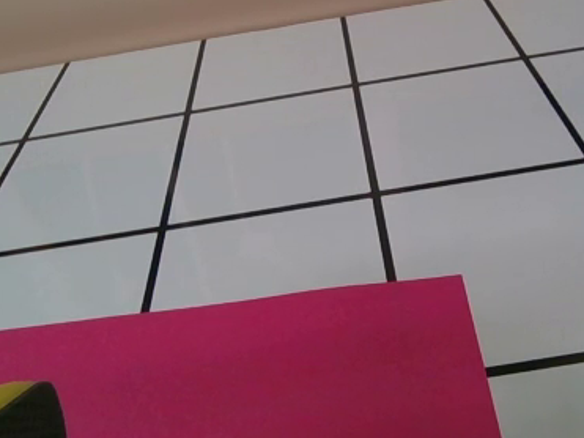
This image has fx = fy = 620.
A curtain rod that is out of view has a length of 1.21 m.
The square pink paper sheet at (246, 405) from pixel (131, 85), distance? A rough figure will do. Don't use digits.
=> Two hundred fifty-nine millimetres
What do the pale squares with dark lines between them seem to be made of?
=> Glazed ceramic tile
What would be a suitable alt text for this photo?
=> A bright pink sheet lies on white tiles with dark grout lines.
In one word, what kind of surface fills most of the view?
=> Tiles
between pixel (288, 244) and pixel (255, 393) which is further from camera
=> Pixel (288, 244)
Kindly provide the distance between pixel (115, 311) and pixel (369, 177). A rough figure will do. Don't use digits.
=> One hundred twenty-seven millimetres
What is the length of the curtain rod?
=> 1.21 m
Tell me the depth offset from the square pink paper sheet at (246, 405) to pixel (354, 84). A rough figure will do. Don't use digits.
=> One hundred forty-five millimetres
